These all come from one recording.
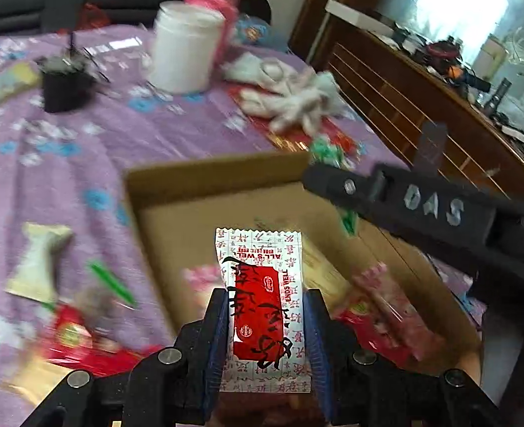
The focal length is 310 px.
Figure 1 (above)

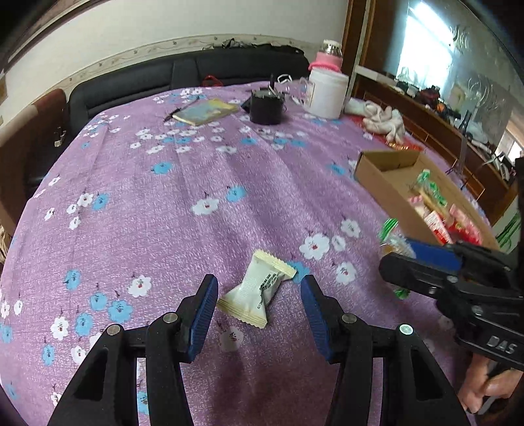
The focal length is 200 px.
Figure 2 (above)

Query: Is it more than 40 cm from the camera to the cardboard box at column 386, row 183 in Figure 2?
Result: no
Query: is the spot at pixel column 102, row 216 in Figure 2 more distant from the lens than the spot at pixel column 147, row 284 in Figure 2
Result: yes
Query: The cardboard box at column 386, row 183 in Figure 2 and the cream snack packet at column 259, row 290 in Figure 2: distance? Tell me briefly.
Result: About 18.1 cm, straight-line.
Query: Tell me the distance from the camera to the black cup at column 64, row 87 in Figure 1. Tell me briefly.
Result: Its depth is about 25.7 cm.
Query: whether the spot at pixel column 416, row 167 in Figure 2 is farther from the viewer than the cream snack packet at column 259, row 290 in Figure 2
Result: yes
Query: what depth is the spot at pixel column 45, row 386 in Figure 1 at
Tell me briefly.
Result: Roughly 11.6 cm from the viewpoint.
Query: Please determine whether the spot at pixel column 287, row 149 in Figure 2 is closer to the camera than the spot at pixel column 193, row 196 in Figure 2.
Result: no
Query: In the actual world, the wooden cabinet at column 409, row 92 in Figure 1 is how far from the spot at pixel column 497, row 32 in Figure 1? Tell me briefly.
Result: Just about 45.4 cm.
